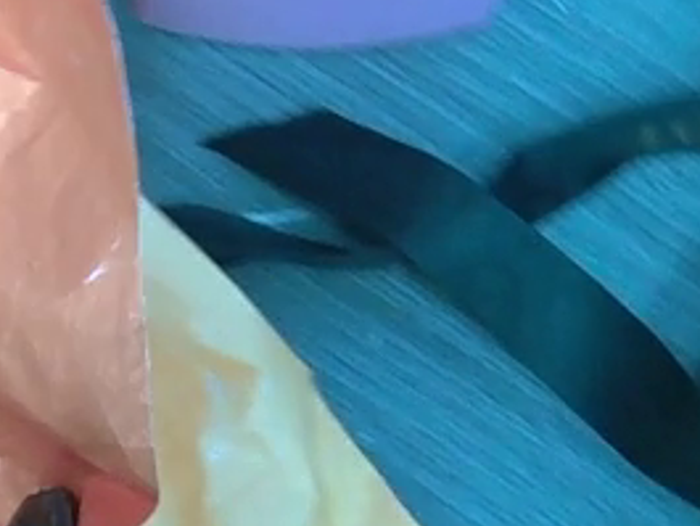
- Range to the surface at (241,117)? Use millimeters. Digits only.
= 300
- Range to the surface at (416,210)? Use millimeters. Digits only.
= 284
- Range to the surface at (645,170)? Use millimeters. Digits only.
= 317
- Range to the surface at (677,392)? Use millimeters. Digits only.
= 269
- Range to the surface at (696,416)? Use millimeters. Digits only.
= 267
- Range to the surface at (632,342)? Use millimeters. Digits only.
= 276
